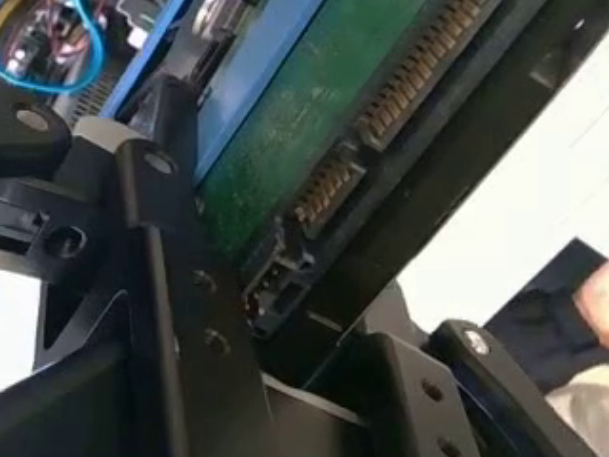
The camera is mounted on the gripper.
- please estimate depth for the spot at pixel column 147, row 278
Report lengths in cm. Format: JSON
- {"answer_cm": 8.7}
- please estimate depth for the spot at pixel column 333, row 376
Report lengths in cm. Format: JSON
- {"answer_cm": 11.6}
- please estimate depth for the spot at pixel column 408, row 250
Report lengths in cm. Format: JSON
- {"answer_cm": 10.9}
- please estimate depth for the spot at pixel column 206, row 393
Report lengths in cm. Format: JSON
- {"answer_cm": 7.6}
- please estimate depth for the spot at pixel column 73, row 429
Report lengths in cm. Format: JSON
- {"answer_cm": 7.2}
